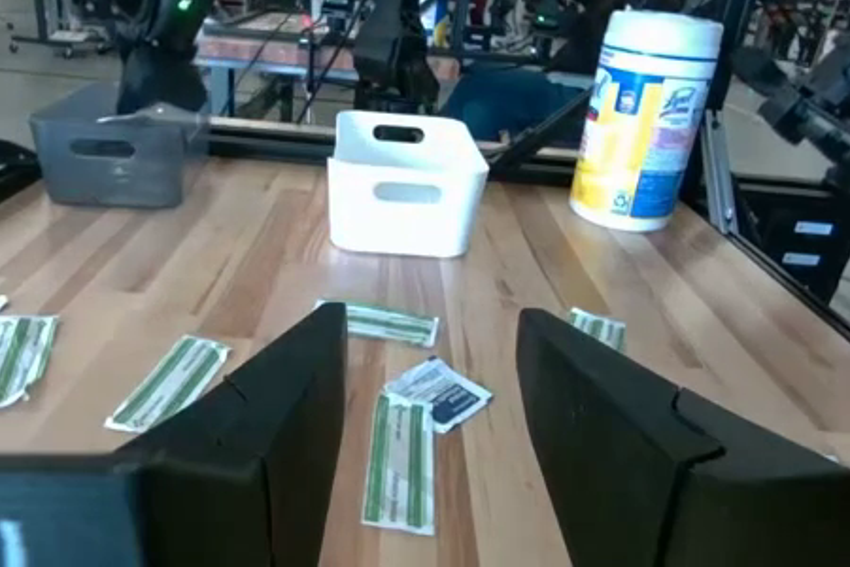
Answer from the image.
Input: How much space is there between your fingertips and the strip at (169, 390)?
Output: 0.291 meters.
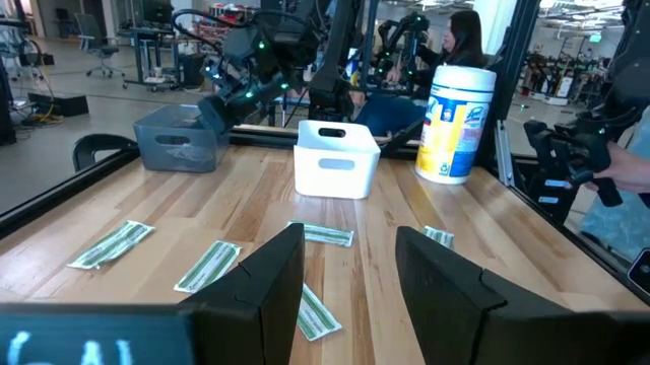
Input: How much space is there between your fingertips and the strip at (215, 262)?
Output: 0.300 meters.
